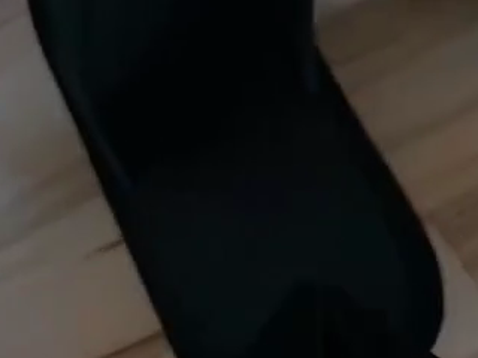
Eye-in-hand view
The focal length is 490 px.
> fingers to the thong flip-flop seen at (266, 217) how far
About 0.06 m from the thong flip-flop seen at (266, 217).
